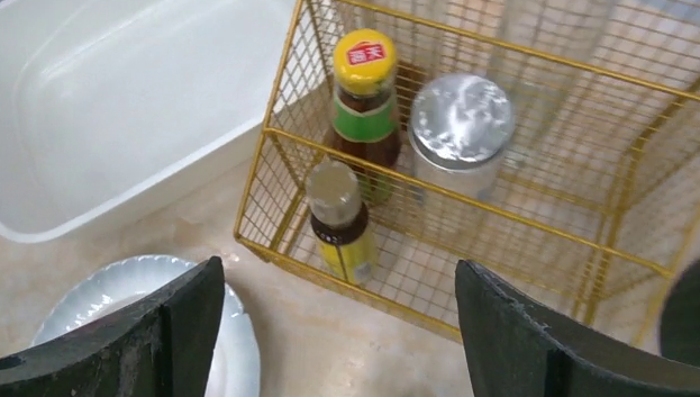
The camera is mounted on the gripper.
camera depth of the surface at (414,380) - 15.8 in
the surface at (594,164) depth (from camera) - 17.4 in
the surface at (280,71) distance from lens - 12.2 in
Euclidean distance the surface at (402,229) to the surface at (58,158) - 14.5 in
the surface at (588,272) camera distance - 16.2 in
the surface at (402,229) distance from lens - 16.9 in
